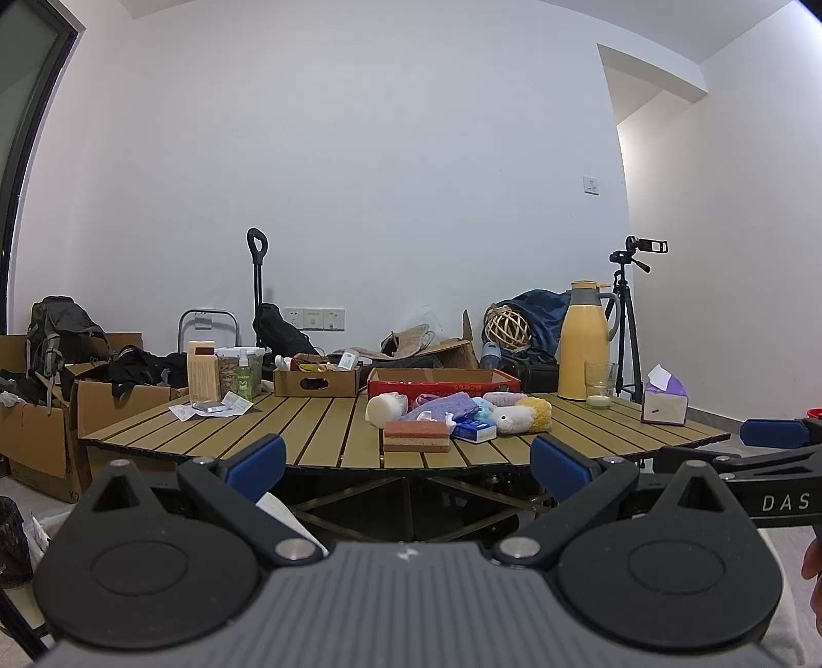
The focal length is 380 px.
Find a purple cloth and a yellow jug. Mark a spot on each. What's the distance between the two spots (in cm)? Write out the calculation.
Purple cloth: pixel (458, 404), depth ~ 69.6 cm
Yellow jug: pixel (586, 337), depth ~ 90.3 cm
Gap across the image ~ 38.3 cm
Depth gap = 90.3 - 69.6 = 20.7 cm
Distance = sqrt(gap across the image**2 + depth gap**2) = sqrt(38.3**2 + 20.7**2) = 43.5 cm
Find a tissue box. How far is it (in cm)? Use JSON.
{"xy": [666, 397], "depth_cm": 63.5}
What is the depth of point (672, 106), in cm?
210.7
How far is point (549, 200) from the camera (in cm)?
162.8
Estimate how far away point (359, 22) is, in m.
1.494
